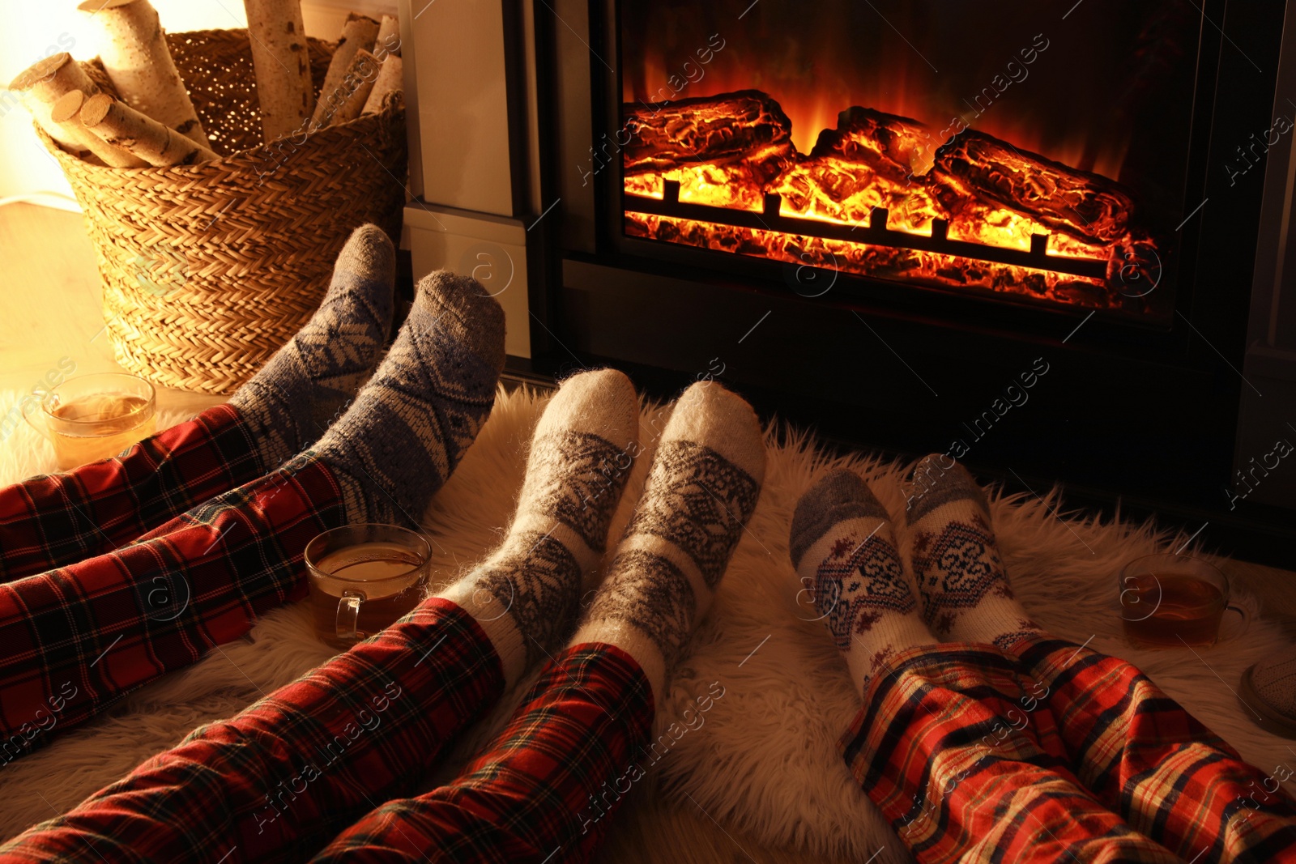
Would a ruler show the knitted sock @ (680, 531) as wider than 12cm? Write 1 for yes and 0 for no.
0
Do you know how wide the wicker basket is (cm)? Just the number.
41
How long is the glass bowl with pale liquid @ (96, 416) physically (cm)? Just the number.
11
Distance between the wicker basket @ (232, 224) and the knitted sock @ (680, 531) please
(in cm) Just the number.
65
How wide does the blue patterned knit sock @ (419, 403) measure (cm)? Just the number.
11
